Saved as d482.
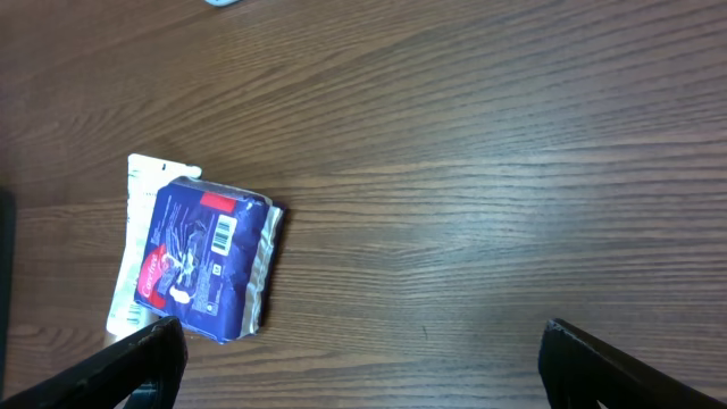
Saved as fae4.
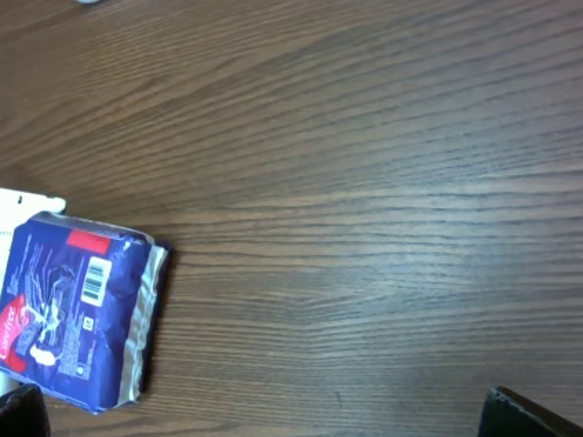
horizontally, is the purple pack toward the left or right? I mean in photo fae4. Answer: left
